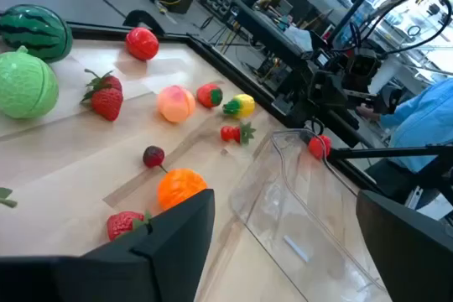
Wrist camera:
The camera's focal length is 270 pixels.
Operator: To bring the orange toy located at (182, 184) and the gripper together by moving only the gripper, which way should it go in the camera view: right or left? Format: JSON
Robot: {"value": "left"}
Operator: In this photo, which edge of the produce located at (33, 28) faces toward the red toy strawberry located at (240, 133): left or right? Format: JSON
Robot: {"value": "right"}
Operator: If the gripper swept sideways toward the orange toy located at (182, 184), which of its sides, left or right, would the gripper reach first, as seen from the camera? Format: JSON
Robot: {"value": "right"}
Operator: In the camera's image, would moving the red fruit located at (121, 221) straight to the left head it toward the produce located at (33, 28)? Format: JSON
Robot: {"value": "yes"}
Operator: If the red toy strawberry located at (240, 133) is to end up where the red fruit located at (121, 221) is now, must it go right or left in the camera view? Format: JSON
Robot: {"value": "left"}
